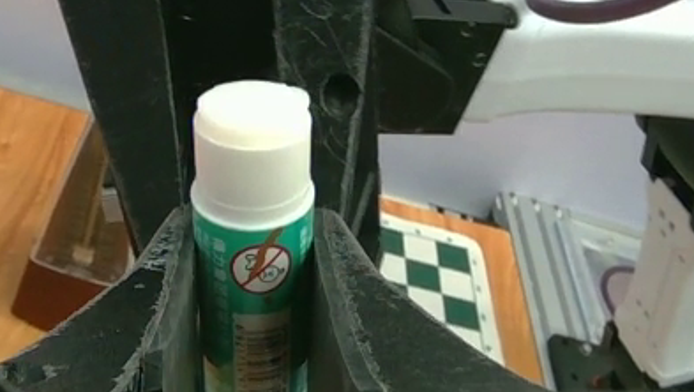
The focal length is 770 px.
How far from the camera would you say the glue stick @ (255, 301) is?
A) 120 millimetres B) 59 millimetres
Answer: A)
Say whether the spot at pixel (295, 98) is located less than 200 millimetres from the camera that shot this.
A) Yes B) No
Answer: A)
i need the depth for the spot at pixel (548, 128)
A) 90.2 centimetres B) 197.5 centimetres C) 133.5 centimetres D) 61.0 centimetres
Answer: A)
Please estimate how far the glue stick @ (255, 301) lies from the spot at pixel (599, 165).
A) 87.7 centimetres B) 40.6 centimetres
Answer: A)
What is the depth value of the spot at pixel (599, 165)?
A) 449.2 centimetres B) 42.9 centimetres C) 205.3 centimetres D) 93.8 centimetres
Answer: D)
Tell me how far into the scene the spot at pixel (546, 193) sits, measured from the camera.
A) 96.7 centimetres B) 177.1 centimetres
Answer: A)
